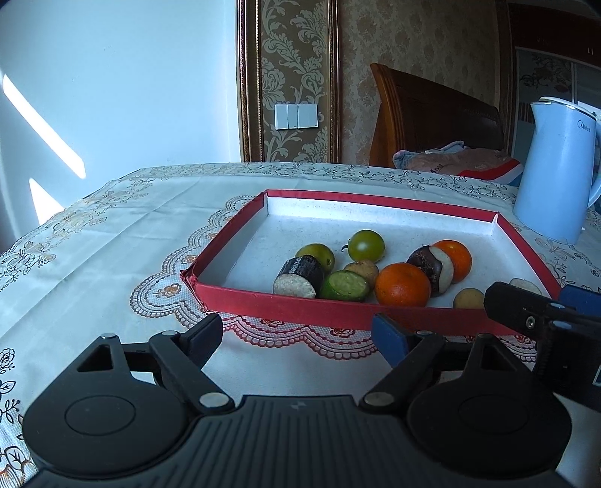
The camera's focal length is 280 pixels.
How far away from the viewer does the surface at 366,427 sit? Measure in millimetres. ~48 mm
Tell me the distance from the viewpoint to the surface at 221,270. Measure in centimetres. ~24.8 cm
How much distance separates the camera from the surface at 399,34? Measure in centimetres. ~104.0 cm
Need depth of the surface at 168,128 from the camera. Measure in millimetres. ~763 mm
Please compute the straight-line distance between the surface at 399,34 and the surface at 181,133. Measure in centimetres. ~116.5 cm
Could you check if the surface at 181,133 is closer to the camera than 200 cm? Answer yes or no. yes
